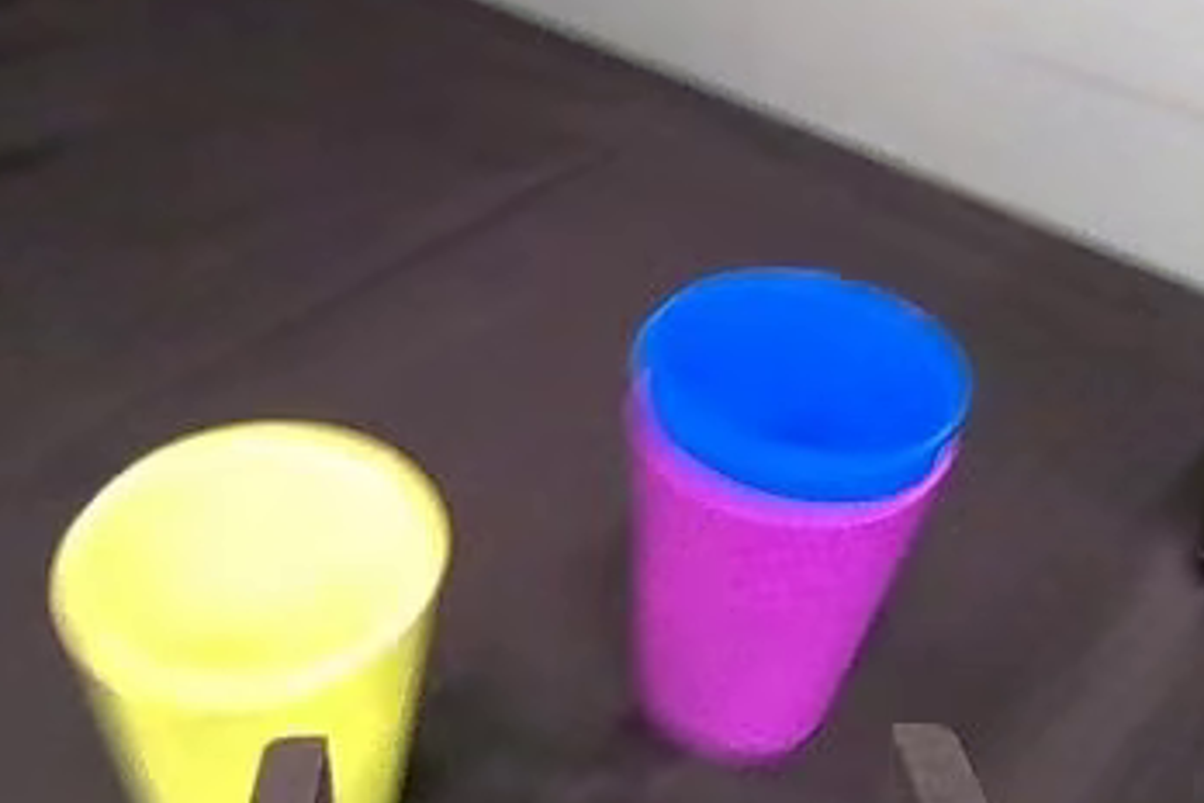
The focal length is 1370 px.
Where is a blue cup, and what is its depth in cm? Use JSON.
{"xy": [804, 385], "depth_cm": 30.4}
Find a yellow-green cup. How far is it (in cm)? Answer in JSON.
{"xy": [243, 593], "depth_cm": 26.1}
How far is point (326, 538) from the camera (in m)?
0.259
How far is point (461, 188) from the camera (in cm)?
50.7
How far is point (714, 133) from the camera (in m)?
0.554
